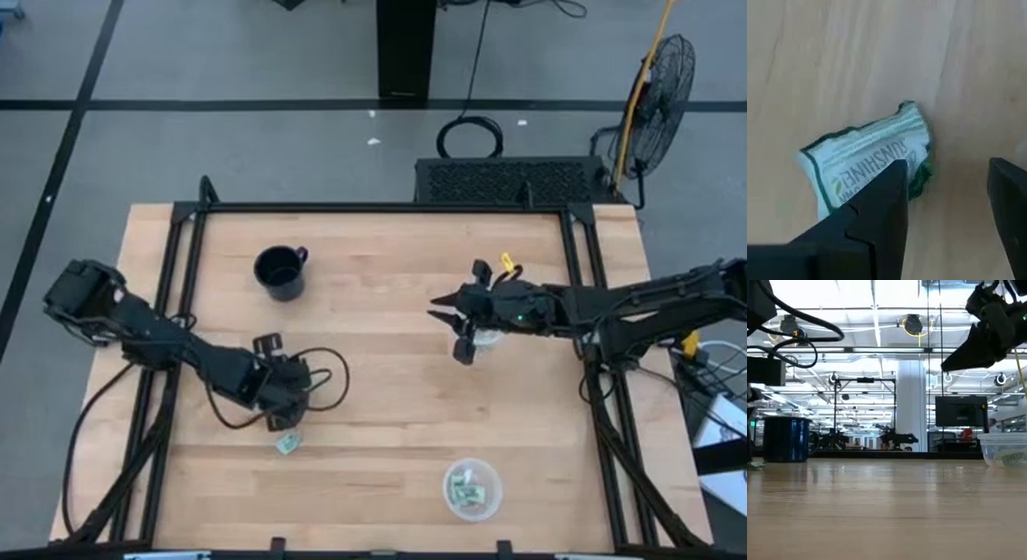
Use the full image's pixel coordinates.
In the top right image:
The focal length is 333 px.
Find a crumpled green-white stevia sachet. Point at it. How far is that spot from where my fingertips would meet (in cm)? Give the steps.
Where the fingertips would meet: pixel (946, 169), depth ~ 11.0 cm
Crumpled green-white stevia sachet: pixel (867, 161), depth ~ 11.4 cm
Forward = object depth - fingertip depth = 11.4 - 11.0 = 0.4 cm
Right of the fingertips ~ -2.7 cm
Down from the fingertips ~ -0.2 cm
Straight-line distance = sqrt(forward**2 + right**2 + down**2) = sqrt(0.4**2 + (-2.7)**2 + (-0.2)**2) = 2.7 cm
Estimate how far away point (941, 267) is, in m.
0.113
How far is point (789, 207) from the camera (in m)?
0.127
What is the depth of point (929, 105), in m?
0.113
